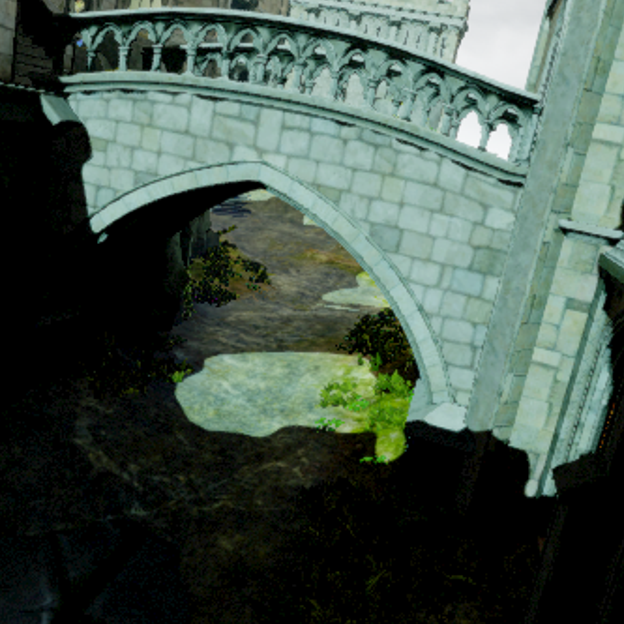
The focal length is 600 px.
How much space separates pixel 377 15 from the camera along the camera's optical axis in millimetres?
44780

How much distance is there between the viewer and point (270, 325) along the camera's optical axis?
64.6 feet

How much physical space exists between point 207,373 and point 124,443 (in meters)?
3.95

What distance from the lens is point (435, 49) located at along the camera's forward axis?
44.2 m

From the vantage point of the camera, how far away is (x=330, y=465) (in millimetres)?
11927

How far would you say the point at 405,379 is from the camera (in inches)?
569

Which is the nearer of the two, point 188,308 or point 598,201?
point 598,201

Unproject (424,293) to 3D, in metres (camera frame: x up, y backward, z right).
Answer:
(0.34, -10.33, 1.96)

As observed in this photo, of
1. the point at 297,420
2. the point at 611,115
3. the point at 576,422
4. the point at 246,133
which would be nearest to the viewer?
the point at 611,115

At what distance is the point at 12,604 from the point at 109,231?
6399mm

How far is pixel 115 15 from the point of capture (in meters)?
10.8

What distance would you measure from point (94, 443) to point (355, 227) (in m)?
6.08

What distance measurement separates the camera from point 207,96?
10.5m

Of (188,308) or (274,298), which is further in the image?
(274,298)

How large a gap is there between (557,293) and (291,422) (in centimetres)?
664

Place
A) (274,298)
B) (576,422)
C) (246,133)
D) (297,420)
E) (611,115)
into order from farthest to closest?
1. (274,298)
2. (297,420)
3. (246,133)
4. (576,422)
5. (611,115)

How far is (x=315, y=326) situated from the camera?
19.8 metres

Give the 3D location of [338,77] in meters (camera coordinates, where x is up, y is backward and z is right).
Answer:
(4.04, -10.06, 0.46)

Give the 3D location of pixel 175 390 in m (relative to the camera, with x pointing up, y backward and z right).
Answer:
(-1.79, -14.20, -3.15)

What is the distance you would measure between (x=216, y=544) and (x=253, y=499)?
4.16 feet

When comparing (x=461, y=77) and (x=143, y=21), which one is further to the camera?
(x=143, y=21)

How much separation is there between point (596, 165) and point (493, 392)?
3916 millimetres

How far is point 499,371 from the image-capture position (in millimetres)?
9664
